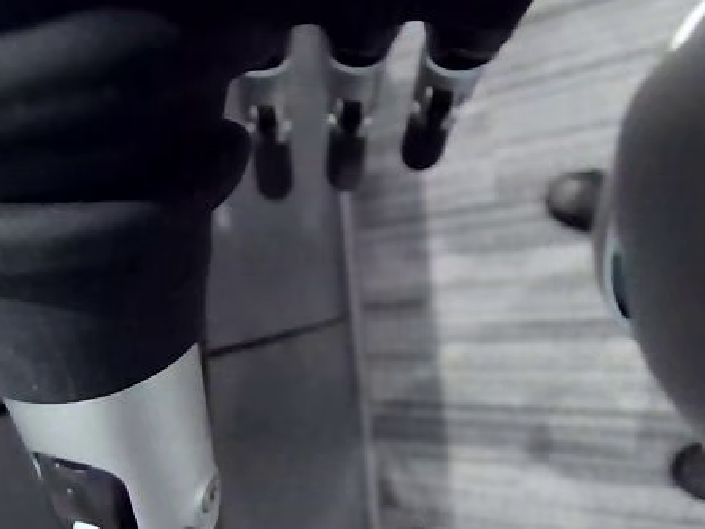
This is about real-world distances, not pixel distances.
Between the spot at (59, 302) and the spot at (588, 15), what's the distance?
61.4 centimeters
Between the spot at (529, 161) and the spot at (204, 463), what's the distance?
54.9 centimeters
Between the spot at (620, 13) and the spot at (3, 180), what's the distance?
61.7 centimeters
